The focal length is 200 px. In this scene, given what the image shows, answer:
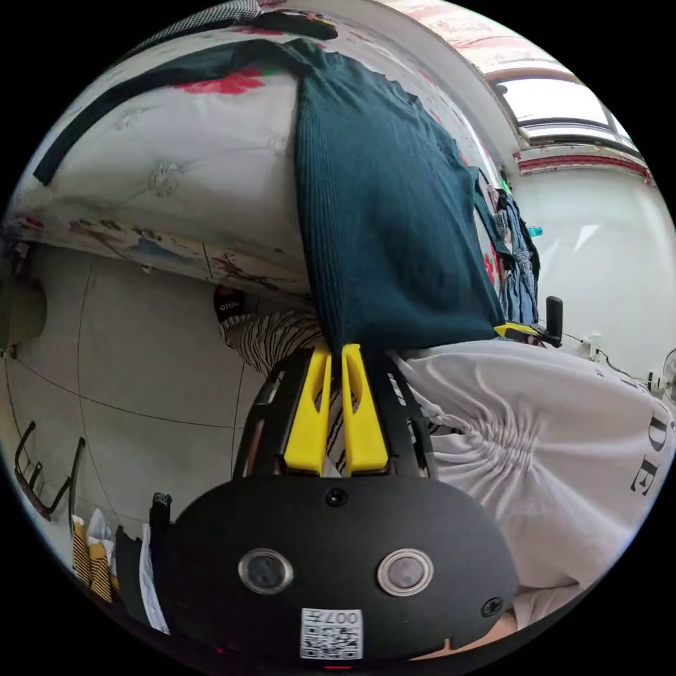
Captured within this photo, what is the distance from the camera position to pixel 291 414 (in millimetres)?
75

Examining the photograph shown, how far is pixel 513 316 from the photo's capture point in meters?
0.537

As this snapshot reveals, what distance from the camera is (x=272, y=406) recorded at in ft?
0.255

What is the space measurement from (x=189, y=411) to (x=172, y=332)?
0.350 meters

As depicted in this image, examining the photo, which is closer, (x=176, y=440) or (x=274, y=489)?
(x=274, y=489)

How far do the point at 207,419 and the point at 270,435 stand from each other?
938mm

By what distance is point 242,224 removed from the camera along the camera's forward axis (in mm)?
142

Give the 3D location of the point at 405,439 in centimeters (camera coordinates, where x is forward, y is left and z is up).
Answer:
(6.7, -2.5, -3.6)

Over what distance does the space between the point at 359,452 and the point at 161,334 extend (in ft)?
3.005

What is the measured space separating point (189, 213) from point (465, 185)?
1.830 ft

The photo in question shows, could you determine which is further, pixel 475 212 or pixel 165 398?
pixel 165 398

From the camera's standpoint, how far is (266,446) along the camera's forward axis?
6.3 centimetres

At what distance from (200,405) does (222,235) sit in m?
0.847

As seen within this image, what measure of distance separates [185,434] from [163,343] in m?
0.417

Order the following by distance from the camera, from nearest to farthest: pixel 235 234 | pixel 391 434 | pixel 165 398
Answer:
1. pixel 391 434
2. pixel 235 234
3. pixel 165 398

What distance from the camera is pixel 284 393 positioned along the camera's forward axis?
3.31 inches

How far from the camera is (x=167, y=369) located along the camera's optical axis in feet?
2.079

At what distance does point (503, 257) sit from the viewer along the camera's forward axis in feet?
1.776

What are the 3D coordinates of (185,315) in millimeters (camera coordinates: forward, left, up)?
(666, 634, 114)

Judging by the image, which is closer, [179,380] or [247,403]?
[179,380]

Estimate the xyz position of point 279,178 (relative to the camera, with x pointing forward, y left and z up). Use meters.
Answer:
(0.130, 0.052, 0.140)

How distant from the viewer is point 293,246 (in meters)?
0.174

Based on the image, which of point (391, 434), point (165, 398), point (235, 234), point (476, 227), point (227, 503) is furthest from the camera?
point (165, 398)
